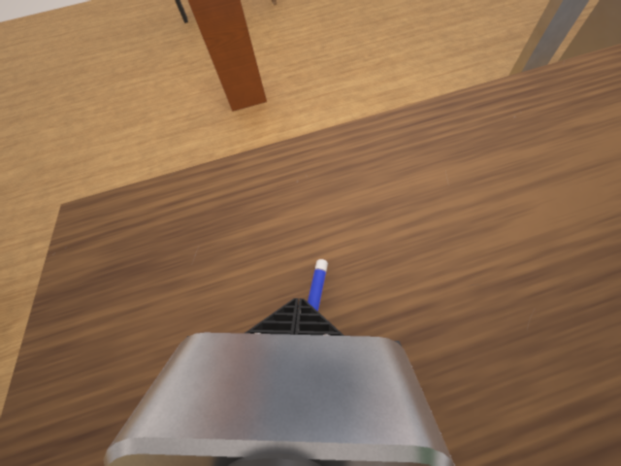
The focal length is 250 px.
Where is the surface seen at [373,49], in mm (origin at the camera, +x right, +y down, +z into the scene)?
(446, -1311, 1810)

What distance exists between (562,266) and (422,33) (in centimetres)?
231.2

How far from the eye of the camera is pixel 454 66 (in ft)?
5.258

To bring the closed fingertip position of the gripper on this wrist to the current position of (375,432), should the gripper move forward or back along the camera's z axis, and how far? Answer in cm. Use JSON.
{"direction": "back", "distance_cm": 10.1}

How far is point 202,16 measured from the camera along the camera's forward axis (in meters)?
1.188

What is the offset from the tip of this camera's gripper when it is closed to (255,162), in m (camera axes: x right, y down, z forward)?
(-0.051, -0.125, 0.092)

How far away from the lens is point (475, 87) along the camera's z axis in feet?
0.979

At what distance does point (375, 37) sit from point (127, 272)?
7.639ft

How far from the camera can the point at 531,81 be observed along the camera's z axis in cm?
29.4

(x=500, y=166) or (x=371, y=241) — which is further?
(x=500, y=166)

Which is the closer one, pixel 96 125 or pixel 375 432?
pixel 375 432

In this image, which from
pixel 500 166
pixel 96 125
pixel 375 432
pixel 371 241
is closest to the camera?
pixel 375 432

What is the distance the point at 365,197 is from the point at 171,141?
1636 mm

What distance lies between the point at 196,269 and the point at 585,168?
1.159 ft

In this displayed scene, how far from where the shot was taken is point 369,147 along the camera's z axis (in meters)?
0.267

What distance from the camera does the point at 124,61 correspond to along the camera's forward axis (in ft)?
6.931

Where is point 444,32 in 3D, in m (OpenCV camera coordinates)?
(0.965, -1.440, 1.823)

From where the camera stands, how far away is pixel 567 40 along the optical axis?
1.621 m

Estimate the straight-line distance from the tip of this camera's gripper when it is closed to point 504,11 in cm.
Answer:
281.5

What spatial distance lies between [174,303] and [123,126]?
6.418ft

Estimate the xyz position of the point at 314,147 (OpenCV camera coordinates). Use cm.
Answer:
(0.5, -9.3, 27.6)

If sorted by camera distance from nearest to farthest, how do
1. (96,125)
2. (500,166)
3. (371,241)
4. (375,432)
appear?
(375,432) < (371,241) < (500,166) < (96,125)

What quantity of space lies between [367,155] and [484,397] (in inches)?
8.41

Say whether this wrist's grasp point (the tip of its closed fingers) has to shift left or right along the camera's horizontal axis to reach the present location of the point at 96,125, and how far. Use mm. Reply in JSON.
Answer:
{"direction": "left", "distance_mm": 1406}

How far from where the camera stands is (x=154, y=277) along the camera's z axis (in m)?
0.215

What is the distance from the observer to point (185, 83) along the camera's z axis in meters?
1.830

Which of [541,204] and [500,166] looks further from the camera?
[500,166]
